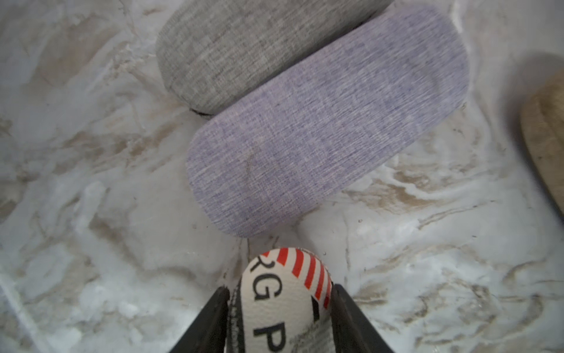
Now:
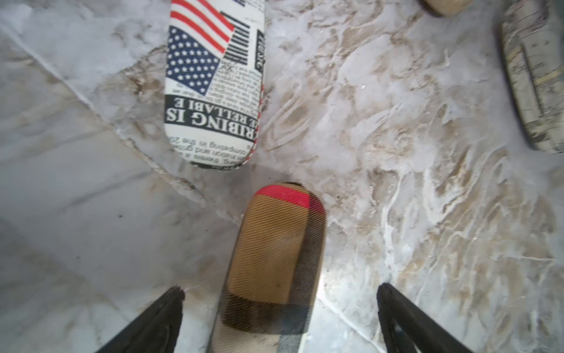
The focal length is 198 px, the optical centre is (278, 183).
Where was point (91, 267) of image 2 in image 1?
out of view
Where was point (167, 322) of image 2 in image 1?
on the gripper
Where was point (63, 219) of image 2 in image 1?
out of view
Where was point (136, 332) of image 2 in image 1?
on the gripper
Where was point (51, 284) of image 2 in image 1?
out of view
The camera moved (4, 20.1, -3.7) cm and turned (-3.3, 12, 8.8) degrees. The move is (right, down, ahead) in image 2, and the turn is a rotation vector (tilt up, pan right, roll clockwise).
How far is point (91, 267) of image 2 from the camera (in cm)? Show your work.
Same point in image 1: out of view, so can't triangulate
Estimated depth ≈ 13.0 cm
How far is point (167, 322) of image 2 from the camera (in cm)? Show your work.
Same point in image 1: it moves with the camera, so can't triangulate
Estimated depth ≈ 8.0 cm
